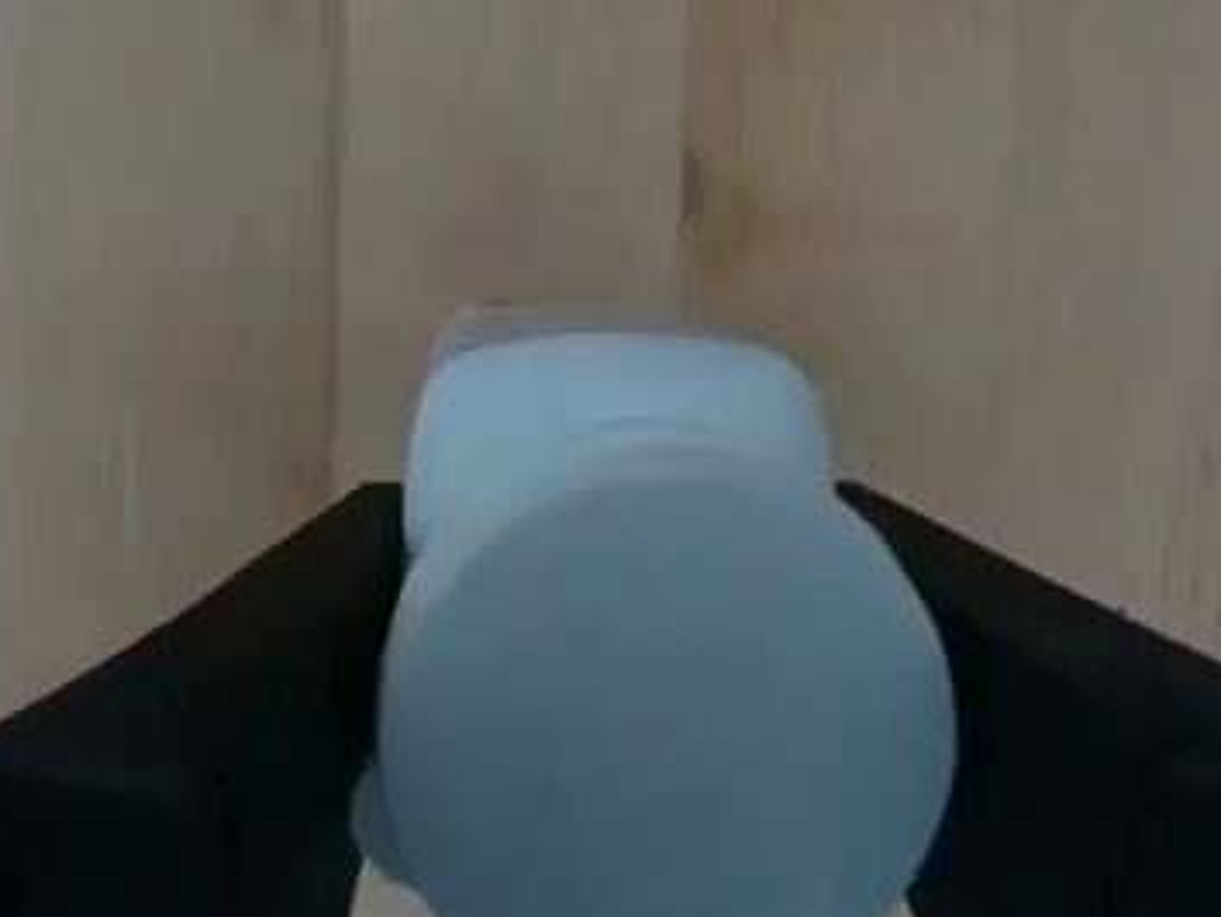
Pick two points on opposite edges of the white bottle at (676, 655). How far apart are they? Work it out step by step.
Real span ≈ 3.7 cm
Endpoints: (397, 614), (949, 696)
Apparent span = √((949 - 397)² + (696 - 614)²) = 558 px
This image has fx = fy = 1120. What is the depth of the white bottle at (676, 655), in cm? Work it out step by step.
Distance = focal length · real span / apparent span = 1120 · 3.7 / 558 = 7.4 cm
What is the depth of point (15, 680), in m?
0.16
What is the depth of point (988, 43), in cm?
16.3
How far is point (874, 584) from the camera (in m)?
0.07
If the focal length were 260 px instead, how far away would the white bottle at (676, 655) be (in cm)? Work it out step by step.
Distance = focal length · real span / apparent span = 260 · 3.7 / 558 = 1.7 cm
